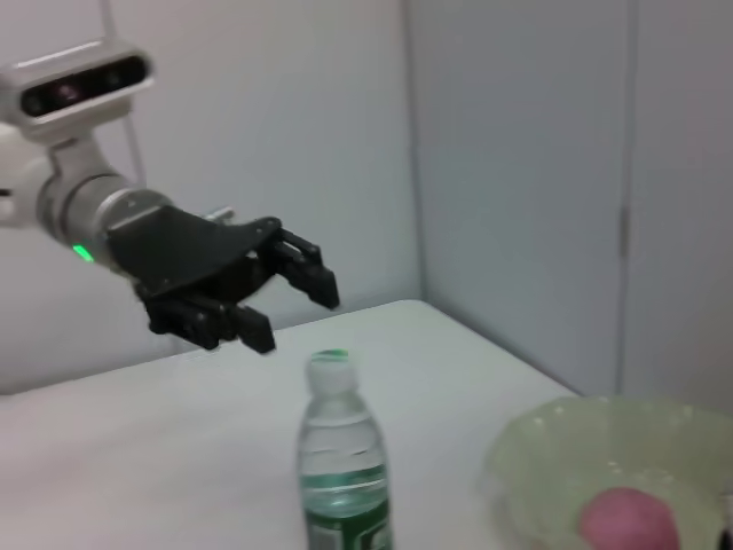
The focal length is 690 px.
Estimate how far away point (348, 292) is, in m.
0.965
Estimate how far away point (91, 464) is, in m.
0.647
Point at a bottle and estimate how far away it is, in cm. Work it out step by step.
Pixel: (341, 457)
Edges: (299, 455), (384, 448)
Span in the image = √((384 - 299)² + (455 - 448)²) = 85 px
Real span ≈ 5.4 cm
Distance from the camera = focal length × real span / span in the image = 690 × 5.4 / 85 = 43.8 cm
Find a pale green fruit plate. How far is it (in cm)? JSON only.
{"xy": [576, 447], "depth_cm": 59.3}
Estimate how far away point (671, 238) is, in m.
0.553
